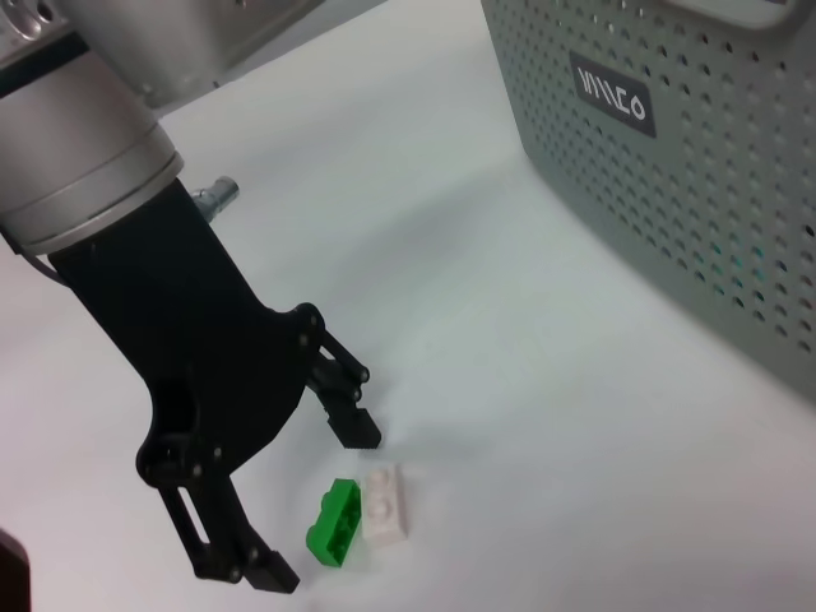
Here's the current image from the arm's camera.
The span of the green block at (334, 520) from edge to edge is 1.7 cm.
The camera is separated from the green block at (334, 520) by 30.8 cm.
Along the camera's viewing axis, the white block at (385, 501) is 31.3 cm out.
